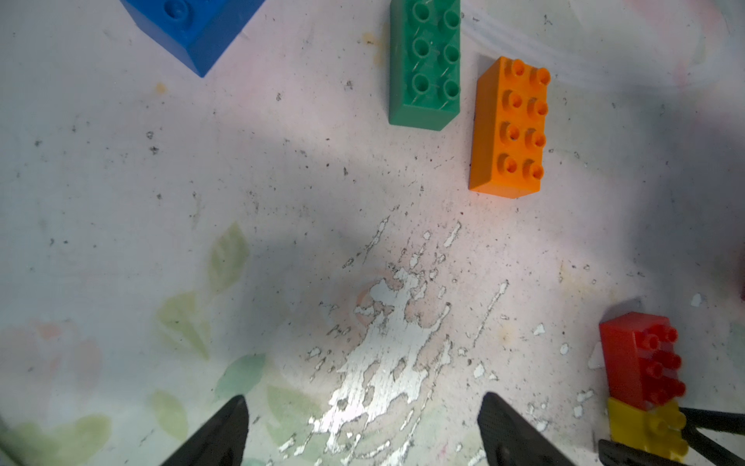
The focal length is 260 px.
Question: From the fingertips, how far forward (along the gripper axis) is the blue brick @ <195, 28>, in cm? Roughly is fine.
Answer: The blue brick @ <195, 28> lies ahead of the gripper tips, along the gripper axis, by 7 cm.

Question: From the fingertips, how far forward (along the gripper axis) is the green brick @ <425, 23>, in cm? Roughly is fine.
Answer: The green brick @ <425, 23> lies ahead of the gripper tips, along the gripper axis, by 10 cm.

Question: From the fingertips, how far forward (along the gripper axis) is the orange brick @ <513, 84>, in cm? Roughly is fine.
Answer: The orange brick @ <513, 84> lies ahead of the gripper tips, along the gripper axis, by 10 cm.

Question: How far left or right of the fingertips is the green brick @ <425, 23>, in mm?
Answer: In the left-right direction, the green brick @ <425, 23> is displaced from the claw by 30 mm right.

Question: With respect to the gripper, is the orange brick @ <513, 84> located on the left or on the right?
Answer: To center on the orange brick @ <513, 84>, the arm must translate right.

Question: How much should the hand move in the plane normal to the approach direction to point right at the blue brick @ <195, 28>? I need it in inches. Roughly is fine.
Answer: To center the blue brick @ <195, 28> on the tool axis, the gripper moves 3 in left and 5 in up.

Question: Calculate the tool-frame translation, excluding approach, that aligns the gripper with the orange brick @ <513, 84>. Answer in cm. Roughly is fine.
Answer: The alignment correction needed for the orange brick @ <513, 84> in the gripper frame is 8 cm right and 10 cm up.

